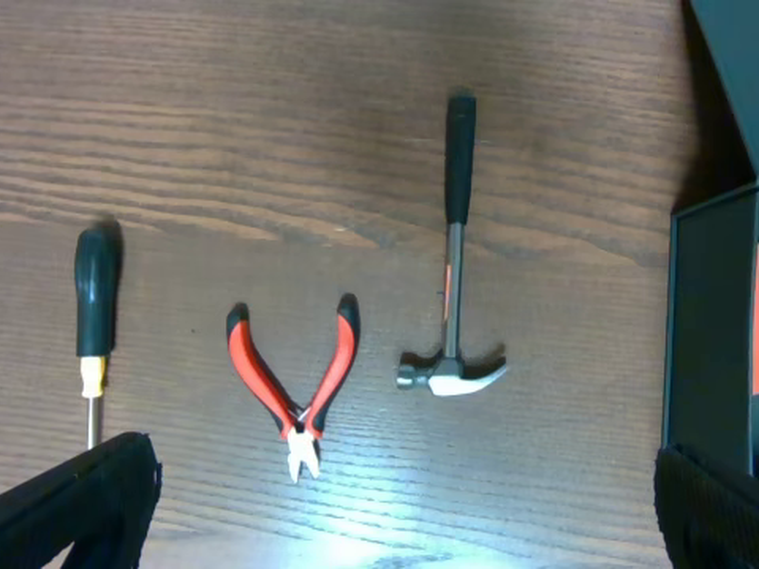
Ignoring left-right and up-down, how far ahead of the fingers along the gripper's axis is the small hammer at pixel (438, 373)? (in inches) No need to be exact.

Approx. 7 in.

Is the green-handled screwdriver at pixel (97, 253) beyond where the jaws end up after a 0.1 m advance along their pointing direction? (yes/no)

Yes.

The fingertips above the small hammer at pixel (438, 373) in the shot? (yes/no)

No.

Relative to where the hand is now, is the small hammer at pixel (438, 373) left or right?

Right.

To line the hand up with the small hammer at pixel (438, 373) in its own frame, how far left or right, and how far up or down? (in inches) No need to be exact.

Right 1 in, then down 4 in.

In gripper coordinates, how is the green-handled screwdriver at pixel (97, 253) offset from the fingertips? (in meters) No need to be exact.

Left 0.18 m, then down 0.04 m, then forward 0.21 m.

